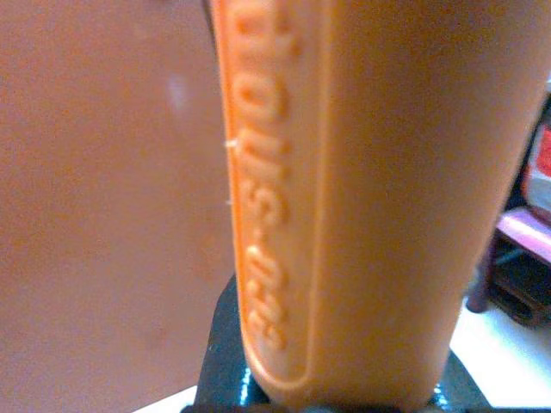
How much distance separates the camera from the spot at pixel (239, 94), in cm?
~5.6 cm.
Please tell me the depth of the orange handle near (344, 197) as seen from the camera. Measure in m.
~0.054 m.
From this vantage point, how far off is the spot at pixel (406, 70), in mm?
~45 mm.
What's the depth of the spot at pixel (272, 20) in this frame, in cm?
~4.8 cm.
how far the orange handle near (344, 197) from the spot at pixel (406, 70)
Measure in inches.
~0.8 in.
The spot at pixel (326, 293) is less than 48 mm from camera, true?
No.
